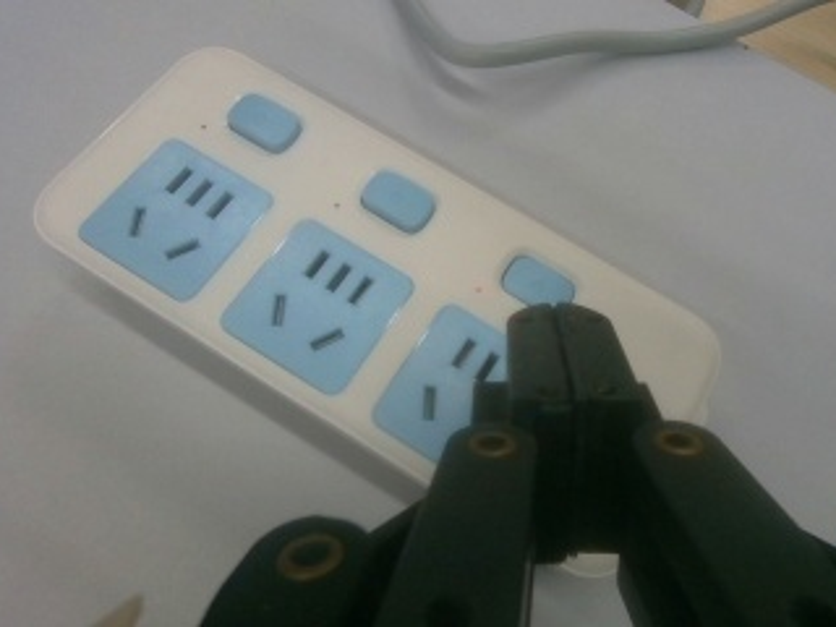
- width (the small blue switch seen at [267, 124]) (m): 0.012
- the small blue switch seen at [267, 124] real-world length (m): 0.018
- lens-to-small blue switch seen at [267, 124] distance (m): 0.147
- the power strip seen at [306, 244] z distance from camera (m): 0.139
